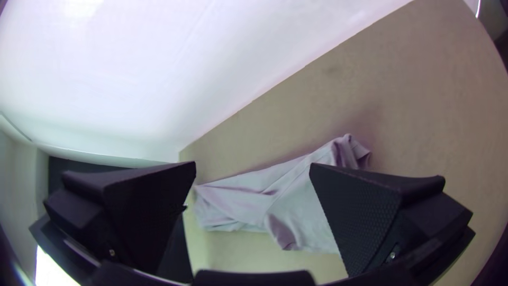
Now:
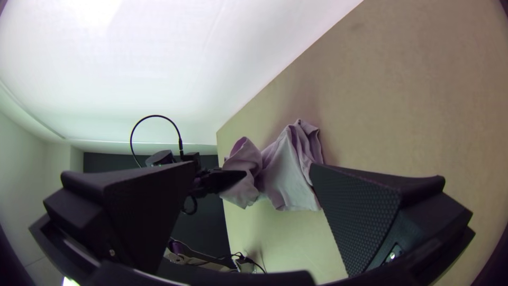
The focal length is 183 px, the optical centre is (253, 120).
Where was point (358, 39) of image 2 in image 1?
[332, 84]
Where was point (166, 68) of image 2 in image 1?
[130, 90]
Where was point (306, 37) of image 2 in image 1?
[277, 72]
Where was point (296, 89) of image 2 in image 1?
[260, 126]
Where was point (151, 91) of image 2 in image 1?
[114, 110]
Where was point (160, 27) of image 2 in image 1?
[124, 50]
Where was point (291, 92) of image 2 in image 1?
[255, 129]
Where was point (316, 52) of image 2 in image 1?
[285, 91]
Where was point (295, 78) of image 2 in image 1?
[260, 114]
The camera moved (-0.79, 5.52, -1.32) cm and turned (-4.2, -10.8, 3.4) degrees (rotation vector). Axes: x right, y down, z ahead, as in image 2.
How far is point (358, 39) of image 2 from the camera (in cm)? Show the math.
Same point in image 1: (332, 84)
Lens distortion: too large to triangulate
Estimated depth: about 26.7 cm
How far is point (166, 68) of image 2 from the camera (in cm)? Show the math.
Same point in image 1: (130, 90)
Lens distortion: too large to triangulate
Estimated depth: about 45.1 cm
